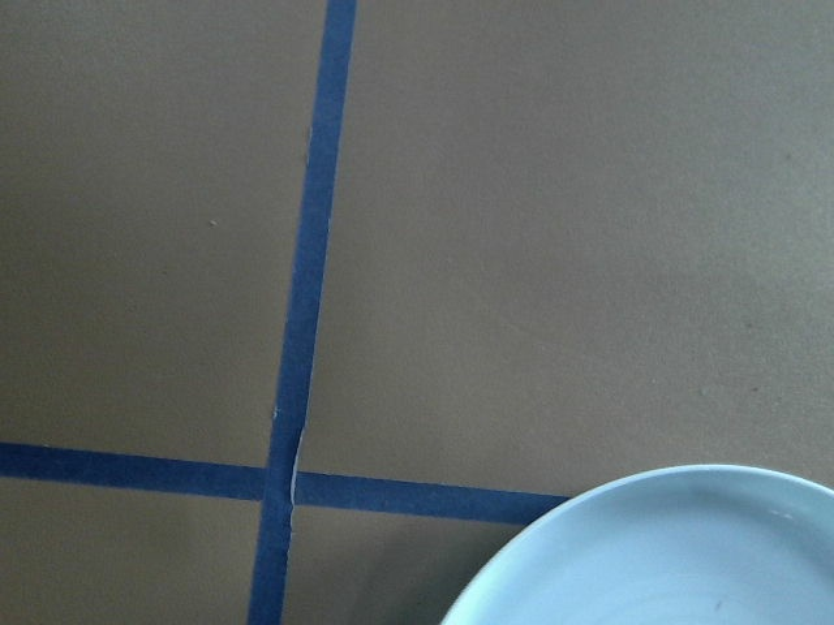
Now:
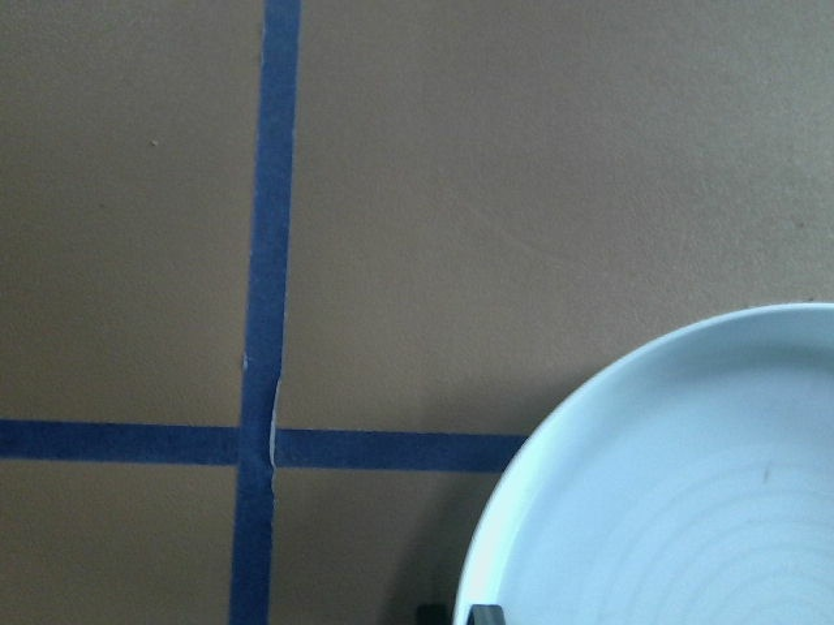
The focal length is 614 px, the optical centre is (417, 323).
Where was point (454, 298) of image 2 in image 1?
[454, 369]
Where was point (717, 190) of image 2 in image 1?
[680, 292]
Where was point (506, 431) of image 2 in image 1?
[491, 485]
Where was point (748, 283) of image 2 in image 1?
[703, 371]
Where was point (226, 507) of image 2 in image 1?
[250, 536]
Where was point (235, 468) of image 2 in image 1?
[260, 503]
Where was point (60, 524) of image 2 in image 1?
[108, 542]
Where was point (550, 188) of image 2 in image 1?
[541, 281]
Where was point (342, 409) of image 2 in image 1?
[354, 458]
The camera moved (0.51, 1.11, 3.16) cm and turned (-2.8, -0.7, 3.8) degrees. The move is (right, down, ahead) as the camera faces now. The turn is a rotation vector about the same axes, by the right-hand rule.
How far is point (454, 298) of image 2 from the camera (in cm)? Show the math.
In image 1: (454, 369)
Lens distortion: small
With the camera's turn undone = (454, 369) rotated by (2.8, 0.7, -3.8) degrees = (463, 336)
Parallax in y = 336 - 298 = 38 px
Pixels from centre = 336 - 323 = 13 px
Depth = (focal length · move down - pixels from centre · move ahead) / parallax = (614 · 1.11 - 13 · 3.16) / 38 = (681.54 - 41.08) / 38 = 640.46 / 38 = 16.9 cm
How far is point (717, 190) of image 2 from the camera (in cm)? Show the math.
In image 1: (680, 292)
Lens distortion: small
With the camera's turn undone = (680, 292) rotated by (2.8, 0.7, -3.8) degrees = (686, 244)
Parallax in y = 244 - 190 = 54 px
Pixels from centre = 244 - 323 = -79 px
Depth = (focal length · move down - pixels from centre · move ahead) / parallax = (614 · 1.11 - (-79) · 3.16) / 54 = (681.54 - (-249.64)) / 54 = 931.18 / 54 = 17.2 cm
